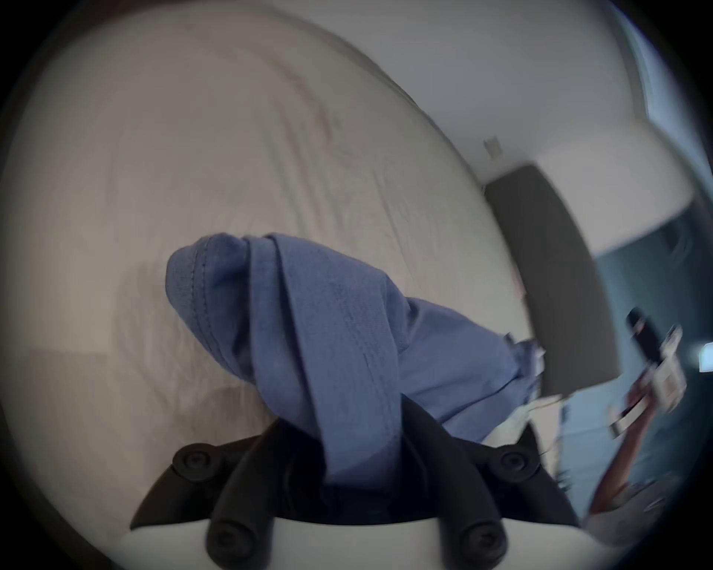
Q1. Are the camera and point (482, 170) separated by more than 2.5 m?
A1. No

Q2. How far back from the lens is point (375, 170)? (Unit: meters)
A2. Point (375, 170) sits about 0.219 m away.

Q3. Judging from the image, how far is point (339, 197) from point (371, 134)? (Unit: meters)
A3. About 0.180 m, straight-line.

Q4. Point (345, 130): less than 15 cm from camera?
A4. No

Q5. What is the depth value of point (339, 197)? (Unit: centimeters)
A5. 16.1 cm from the camera.

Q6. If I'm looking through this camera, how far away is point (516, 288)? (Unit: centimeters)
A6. Estimated at 71.5 cm.

